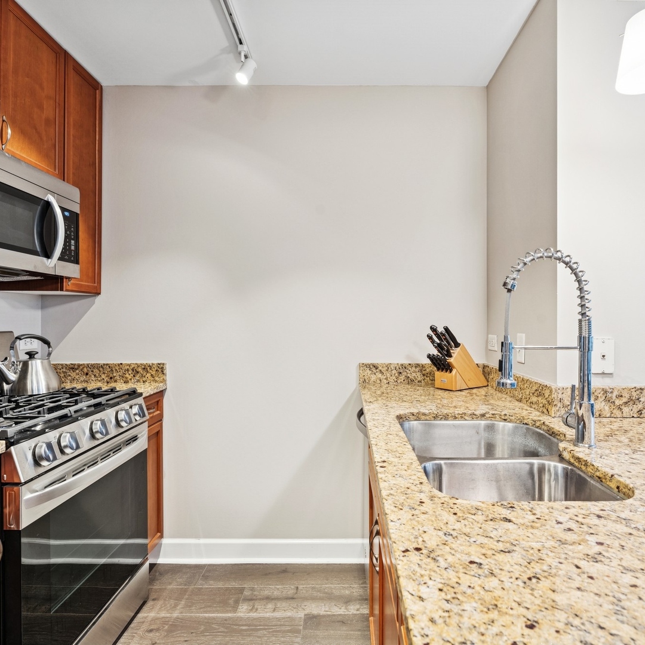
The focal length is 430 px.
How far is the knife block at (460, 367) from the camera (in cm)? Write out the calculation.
Edge pixels: (434, 381), (486, 381)
Real size ~ 25.6 cm
Size in pixels = 486 - 434 = 52 px
Depth = focal length * real size / size in pixels = 430 * 25.6 / 52 = 211.7 cm
